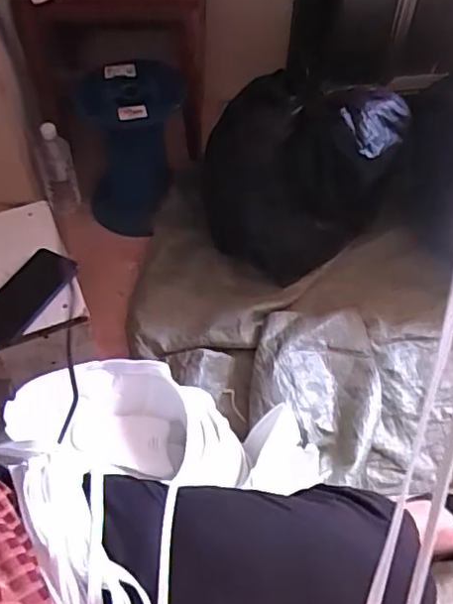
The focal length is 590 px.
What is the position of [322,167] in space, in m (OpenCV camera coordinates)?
(0.162, -0.229, 1.001)

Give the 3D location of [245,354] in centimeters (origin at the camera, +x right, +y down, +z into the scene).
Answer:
(3.2, 9.2, 104.0)

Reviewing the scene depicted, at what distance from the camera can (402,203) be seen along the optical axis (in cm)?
128.3

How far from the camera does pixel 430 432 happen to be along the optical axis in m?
0.977

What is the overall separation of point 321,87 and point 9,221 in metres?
0.555

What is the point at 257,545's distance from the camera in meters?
0.426

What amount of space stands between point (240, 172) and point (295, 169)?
0.102 metres

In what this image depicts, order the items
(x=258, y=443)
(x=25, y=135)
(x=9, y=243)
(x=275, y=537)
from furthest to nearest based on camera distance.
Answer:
(x=25, y=135)
(x=9, y=243)
(x=258, y=443)
(x=275, y=537)

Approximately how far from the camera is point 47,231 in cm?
91.7

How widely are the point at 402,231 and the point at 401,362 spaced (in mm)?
379

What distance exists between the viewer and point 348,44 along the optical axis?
1.243 meters

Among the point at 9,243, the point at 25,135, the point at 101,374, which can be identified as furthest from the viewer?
the point at 25,135

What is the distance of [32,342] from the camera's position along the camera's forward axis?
832 millimetres

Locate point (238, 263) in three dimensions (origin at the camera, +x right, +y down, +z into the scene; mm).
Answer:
(21, -74, 1106)

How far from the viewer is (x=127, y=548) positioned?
1.323 feet

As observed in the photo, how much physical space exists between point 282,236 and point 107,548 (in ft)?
2.520

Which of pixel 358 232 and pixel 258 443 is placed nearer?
pixel 258 443

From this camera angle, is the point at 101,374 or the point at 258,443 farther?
the point at 258,443

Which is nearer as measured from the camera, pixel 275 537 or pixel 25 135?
pixel 275 537

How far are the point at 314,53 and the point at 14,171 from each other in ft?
2.241

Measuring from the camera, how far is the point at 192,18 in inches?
39.22

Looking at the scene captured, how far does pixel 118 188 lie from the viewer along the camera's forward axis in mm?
1176

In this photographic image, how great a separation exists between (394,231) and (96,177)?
2.137 ft
